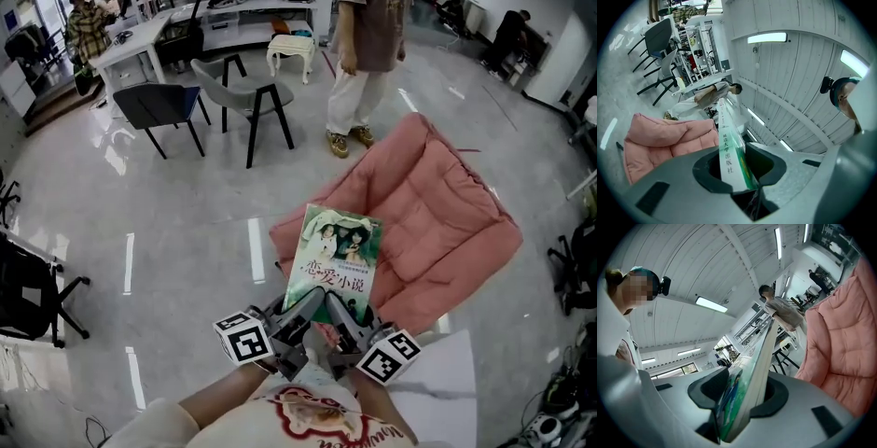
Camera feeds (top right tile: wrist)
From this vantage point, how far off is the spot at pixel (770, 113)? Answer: 2.651 metres
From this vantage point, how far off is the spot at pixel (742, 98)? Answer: 4.246 metres
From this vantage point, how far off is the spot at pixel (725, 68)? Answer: 3.327 metres
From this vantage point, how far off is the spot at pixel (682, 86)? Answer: 1.355 metres
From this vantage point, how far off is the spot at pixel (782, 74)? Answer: 1.427 metres
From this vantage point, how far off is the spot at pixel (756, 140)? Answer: 4.466 metres
